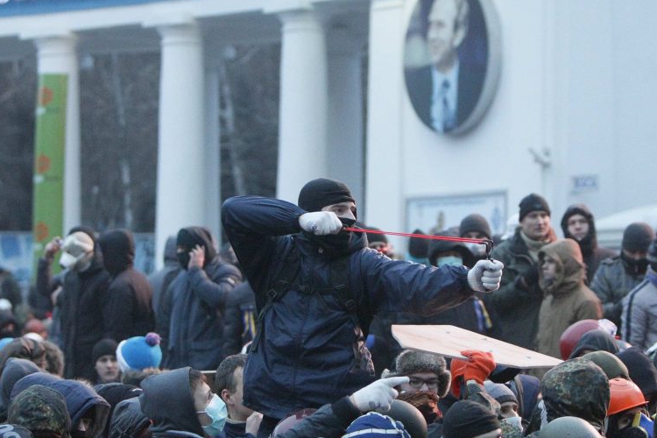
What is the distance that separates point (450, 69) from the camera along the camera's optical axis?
42726 millimetres

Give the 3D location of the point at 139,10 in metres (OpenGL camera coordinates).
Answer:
(-3.71, 4.11, -52.75)

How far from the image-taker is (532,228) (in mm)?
20287

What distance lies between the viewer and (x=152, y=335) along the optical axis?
704 inches

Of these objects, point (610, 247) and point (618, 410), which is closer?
point (618, 410)

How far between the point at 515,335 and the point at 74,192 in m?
36.3

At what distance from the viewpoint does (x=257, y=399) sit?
38.2 feet

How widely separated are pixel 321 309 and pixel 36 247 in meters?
41.4

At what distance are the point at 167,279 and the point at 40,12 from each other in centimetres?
3015

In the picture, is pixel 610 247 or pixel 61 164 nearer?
pixel 610 247

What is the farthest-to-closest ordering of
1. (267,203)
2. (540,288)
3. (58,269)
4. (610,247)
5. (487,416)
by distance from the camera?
(58,269) > (610,247) > (540,288) > (267,203) > (487,416)

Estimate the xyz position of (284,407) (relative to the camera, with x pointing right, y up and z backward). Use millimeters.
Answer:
(-190, -813, -11527)

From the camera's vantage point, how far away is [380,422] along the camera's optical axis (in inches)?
403

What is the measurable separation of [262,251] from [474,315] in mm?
7149

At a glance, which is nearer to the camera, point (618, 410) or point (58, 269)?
point (618, 410)

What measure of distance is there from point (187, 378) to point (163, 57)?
41304 millimetres

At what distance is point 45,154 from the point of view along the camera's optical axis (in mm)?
52830

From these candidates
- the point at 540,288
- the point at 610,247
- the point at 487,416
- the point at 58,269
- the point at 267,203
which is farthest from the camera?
the point at 58,269

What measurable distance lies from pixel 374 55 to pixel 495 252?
82.7ft

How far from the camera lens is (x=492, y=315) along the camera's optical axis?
2010cm

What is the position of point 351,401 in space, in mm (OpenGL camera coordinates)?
(85, -669, -9807)

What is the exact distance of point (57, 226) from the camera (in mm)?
52786

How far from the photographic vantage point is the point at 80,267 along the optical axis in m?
23.0
